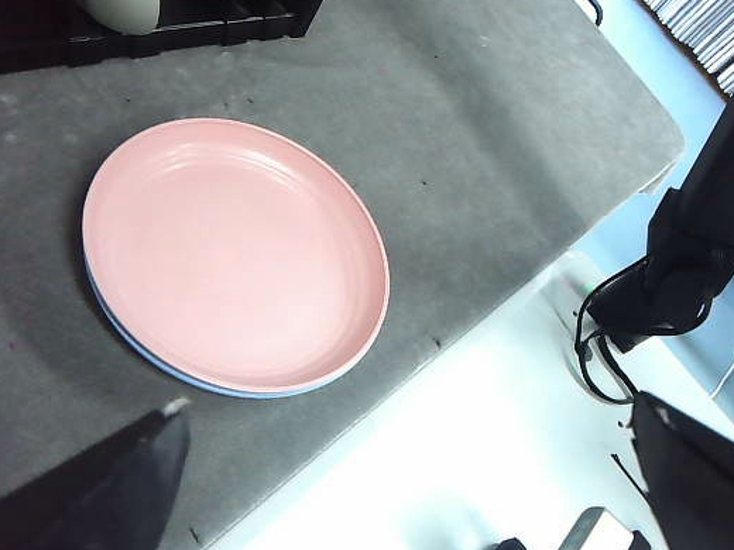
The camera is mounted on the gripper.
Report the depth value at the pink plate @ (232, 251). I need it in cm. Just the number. 44.8
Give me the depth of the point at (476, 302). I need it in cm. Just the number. 54.5
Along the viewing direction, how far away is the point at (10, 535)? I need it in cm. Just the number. 8.2
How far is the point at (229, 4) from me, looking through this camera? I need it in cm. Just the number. 52.5
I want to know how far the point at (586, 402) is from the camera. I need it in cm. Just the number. 54.5
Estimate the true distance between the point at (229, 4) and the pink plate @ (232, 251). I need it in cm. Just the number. 21.7
